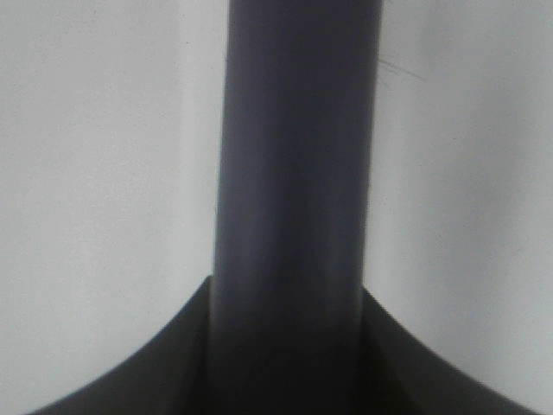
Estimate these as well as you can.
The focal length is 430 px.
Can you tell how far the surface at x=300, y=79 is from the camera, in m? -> 0.087
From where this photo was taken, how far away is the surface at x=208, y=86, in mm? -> 222
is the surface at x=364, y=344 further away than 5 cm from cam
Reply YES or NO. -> YES
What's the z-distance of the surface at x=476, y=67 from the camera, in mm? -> 234
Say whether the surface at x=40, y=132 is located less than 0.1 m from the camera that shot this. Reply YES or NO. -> NO
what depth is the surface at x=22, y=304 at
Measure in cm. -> 23.1
